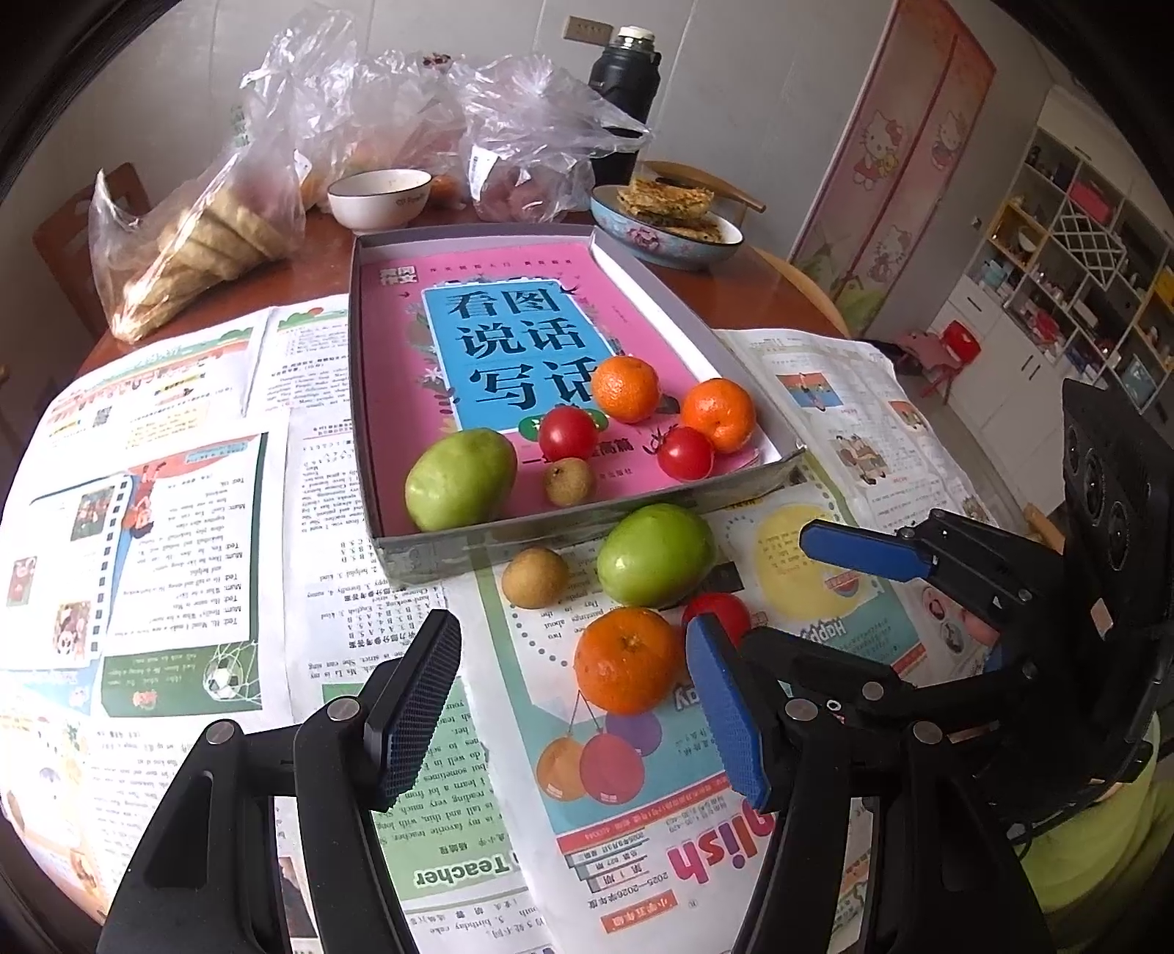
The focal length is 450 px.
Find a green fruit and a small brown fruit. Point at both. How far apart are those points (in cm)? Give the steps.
Green fruit: pixel (461, 478), depth ≈ 16.6 cm
Small brown fruit: pixel (569, 481), depth ≈ 19.6 cm
Difference in the image plane ≈ 4.0 cm
Depth difference = 19.6 − 16.6 = 3.0 cm
Straight-line distance = √(difference in the image plane² + depth difference²) = √(4.0² + 3.0²) = 5.0 cm
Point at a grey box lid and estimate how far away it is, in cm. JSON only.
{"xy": [578, 516], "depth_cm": 18.1}
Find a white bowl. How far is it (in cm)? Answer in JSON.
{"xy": [376, 197], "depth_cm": 32.5}
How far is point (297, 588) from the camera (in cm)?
17.1
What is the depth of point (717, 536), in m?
0.233
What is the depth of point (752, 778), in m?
0.066
